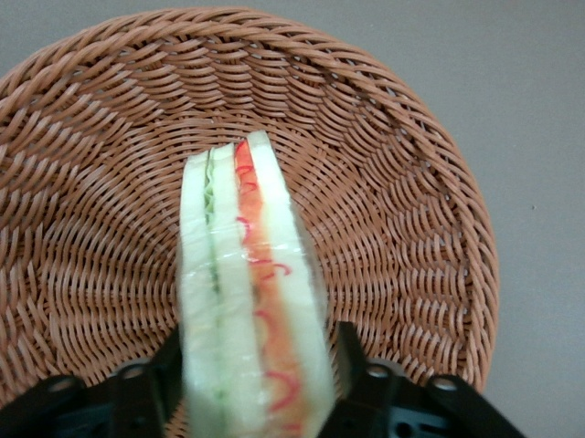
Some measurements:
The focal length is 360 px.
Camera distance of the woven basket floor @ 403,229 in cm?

21.5 cm

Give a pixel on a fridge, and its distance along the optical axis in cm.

no fridge in view

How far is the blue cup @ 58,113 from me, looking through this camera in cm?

blue cup not visible

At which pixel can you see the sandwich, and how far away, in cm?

246,291, 12.9 cm

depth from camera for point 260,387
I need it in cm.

11.3 cm

